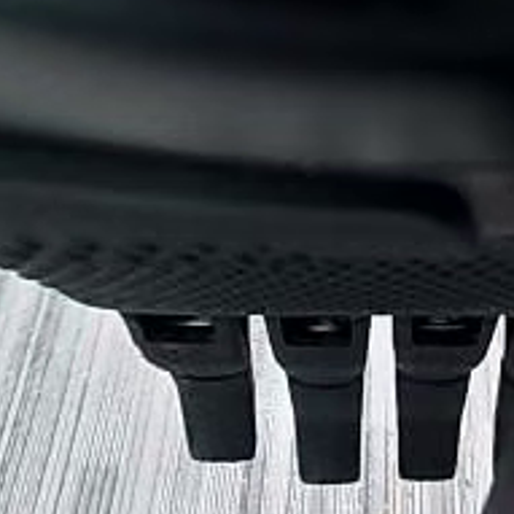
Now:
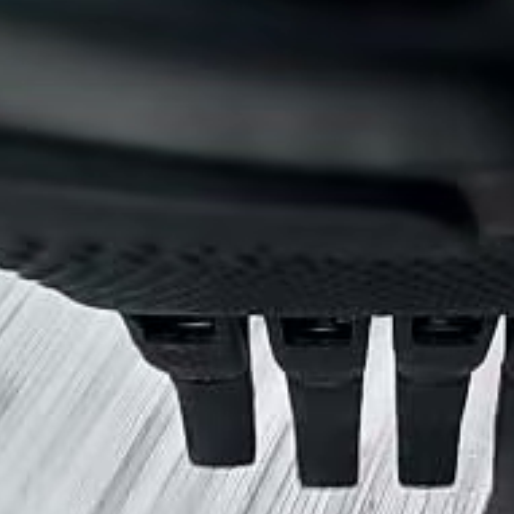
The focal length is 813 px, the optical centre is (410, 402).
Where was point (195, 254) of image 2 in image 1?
on the gripper
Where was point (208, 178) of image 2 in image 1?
on the gripper
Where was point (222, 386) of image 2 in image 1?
on the gripper
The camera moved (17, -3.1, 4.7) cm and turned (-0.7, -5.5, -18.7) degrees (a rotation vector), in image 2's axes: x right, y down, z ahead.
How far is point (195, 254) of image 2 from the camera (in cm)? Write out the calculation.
In image 1: it moves with the camera, so can't triangulate
Depth ~ 7.5 cm
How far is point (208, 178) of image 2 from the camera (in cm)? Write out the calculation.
In image 1: it moves with the camera, so can't triangulate
Depth ~ 6.1 cm
